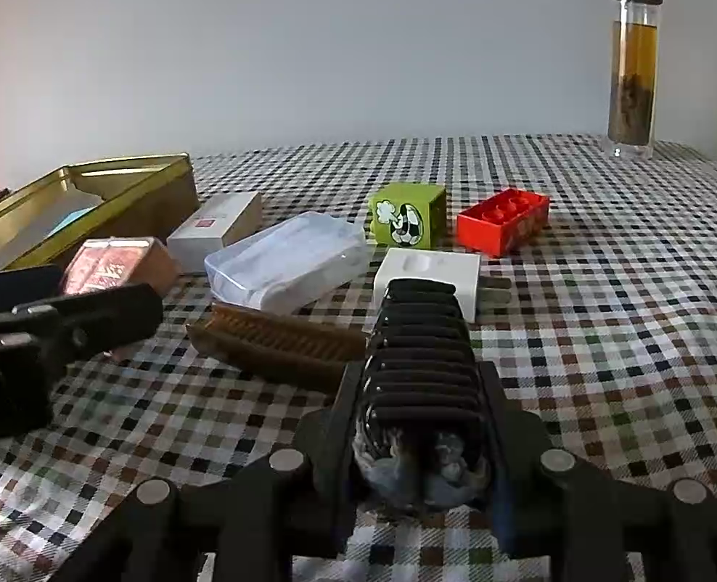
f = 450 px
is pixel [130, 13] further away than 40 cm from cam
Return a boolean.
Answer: True
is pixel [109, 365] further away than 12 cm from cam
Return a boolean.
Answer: True
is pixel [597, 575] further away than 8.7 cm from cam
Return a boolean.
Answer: False
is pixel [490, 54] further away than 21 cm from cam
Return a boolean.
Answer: True
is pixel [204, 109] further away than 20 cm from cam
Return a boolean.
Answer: True
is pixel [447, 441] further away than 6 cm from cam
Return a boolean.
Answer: True
